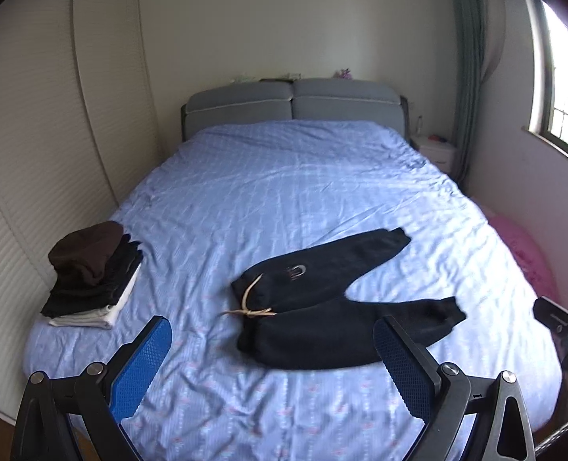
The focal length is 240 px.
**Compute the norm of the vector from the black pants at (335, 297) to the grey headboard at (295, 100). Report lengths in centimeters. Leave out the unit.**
169

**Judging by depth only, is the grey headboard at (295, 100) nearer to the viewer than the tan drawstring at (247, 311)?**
no

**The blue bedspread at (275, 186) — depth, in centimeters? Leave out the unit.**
99

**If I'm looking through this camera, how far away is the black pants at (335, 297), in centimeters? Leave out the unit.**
54

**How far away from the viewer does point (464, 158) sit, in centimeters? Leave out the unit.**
166

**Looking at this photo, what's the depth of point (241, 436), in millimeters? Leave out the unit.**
318

